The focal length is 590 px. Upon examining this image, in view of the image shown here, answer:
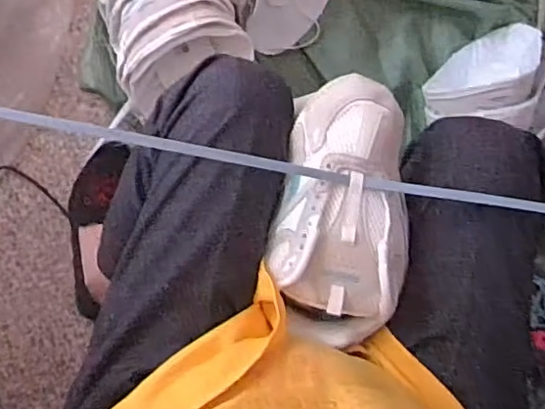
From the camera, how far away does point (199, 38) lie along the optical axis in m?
0.799

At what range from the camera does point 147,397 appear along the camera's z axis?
1.465 ft

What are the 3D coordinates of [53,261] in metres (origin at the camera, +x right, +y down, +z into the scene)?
(-0.328, 0.084, 0.876)

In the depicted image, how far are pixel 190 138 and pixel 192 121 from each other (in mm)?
17

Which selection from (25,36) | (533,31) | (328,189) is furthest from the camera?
(533,31)

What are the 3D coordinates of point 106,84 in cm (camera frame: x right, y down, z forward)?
(-24.4, -17.5, 83.9)

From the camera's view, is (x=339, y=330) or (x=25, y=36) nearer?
(x=339, y=330)

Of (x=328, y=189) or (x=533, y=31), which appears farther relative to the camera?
(x=533, y=31)

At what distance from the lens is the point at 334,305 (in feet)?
1.597

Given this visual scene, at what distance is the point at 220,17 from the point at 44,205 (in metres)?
0.386

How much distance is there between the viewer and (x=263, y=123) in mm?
509

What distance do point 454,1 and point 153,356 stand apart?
794mm

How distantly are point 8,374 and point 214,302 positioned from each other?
1.751 feet

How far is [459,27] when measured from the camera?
0.980m

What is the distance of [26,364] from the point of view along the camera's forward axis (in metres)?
0.863

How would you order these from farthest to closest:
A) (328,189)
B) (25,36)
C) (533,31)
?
(533,31), (25,36), (328,189)

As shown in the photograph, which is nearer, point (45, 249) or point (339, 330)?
point (339, 330)

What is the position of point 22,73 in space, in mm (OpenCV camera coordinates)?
(-384, -200, 867)

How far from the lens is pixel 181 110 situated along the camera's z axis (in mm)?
529

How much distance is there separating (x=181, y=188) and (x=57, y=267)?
471 mm

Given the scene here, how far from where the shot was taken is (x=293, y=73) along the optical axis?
929mm

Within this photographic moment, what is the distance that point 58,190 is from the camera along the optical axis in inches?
34.72

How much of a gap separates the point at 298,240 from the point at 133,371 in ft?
0.538
